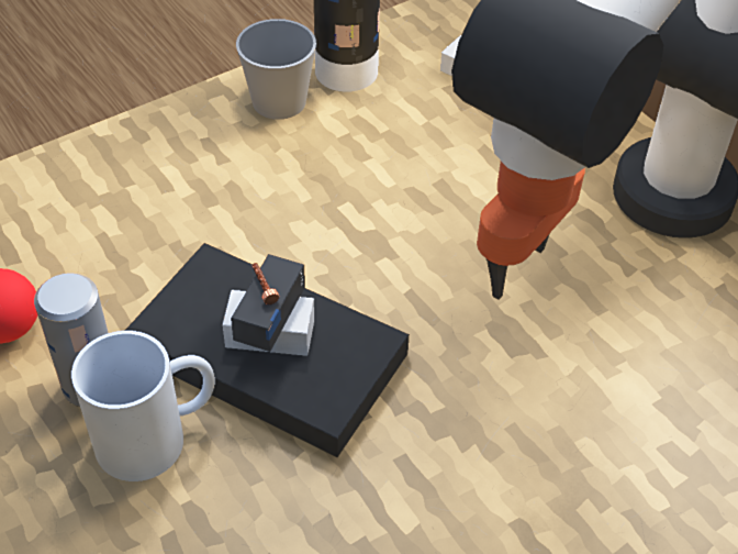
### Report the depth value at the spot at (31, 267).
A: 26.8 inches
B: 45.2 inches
B

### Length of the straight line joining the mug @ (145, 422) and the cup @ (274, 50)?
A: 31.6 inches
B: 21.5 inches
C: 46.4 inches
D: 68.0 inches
B

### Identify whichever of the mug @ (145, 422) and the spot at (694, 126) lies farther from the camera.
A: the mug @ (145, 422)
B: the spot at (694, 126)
B

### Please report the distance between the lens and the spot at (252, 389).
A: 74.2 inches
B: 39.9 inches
B

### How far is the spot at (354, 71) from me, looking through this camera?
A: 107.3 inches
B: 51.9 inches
B

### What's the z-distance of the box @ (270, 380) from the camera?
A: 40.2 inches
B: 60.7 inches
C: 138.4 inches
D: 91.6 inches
A

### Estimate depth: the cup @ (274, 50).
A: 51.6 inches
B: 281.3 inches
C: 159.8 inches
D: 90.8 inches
A

